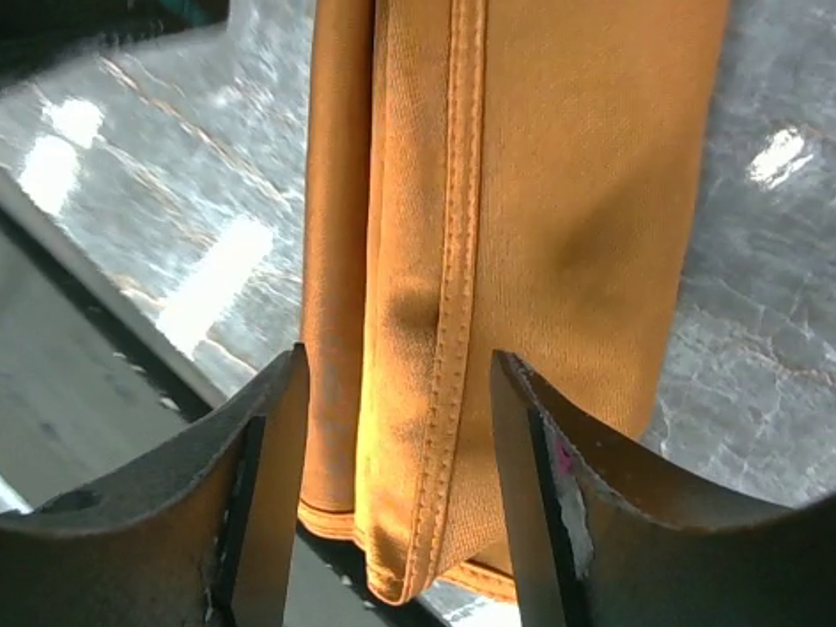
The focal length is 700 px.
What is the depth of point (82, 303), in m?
0.25
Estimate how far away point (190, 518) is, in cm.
6.9
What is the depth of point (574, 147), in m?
0.15
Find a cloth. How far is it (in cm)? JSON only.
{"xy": [523, 2], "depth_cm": 14.3}
